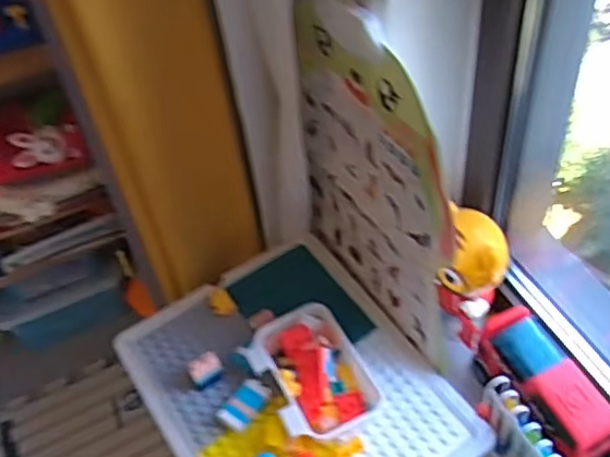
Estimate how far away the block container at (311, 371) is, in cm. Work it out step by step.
Edge pixels: (277, 317), (347, 436)
Actual span: about 17.0 cm
Apparent span = sqrt((347 - 277)^2 + (436 - 317)^2) = 138 px
Focal length: about 660 px
Depth = focal length * actual span / apparent span = 660 * 17.0 / 138 = 81.3 cm
